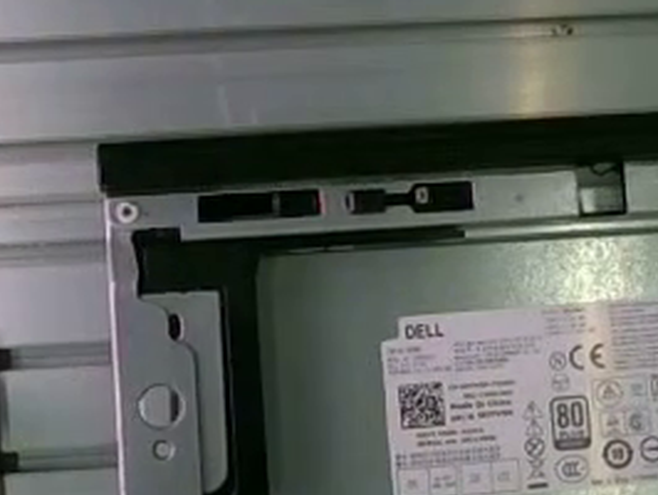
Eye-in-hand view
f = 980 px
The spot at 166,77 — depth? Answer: It's about 38.0 centimeters away.
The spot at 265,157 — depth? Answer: It's about 21.3 centimeters away.
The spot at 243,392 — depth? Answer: It's about 20.7 centimeters away.
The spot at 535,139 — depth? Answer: It's about 22.3 centimeters away.
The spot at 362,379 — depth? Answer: It's about 22.4 centimeters away.
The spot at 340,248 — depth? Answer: It's about 22.4 centimeters away.
